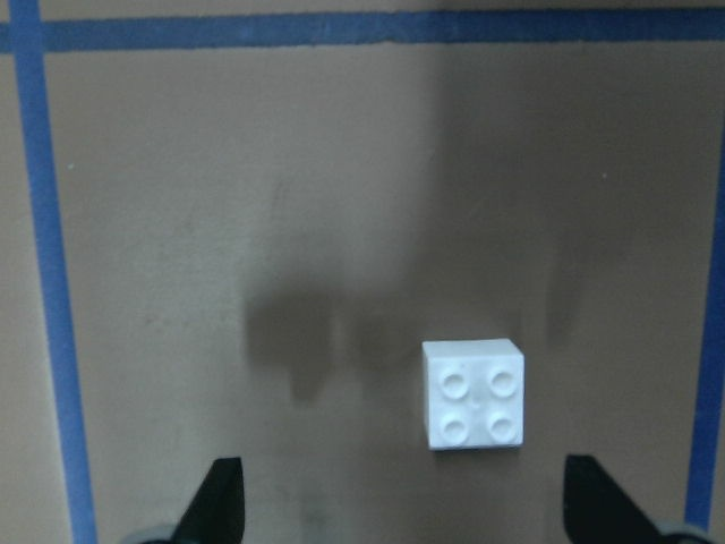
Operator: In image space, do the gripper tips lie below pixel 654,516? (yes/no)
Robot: No
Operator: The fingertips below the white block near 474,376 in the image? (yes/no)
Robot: Yes
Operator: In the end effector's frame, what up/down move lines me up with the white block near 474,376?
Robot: 0.9 inches up
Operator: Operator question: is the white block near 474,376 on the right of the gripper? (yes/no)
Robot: Yes
